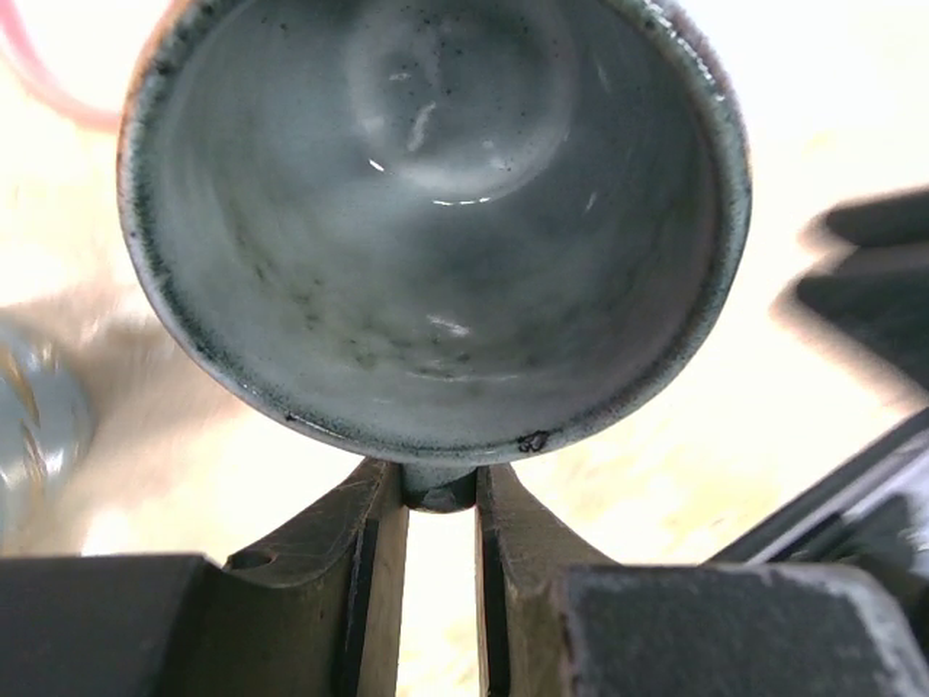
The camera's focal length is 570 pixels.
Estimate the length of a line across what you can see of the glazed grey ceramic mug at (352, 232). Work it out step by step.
True span ≈ 8.3 cm
Opposite edges: (125, 232), (745, 232)
Span in the image = 745 − 125 = 620 px
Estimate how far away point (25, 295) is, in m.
0.210
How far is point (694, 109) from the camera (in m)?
0.066
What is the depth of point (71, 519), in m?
0.224
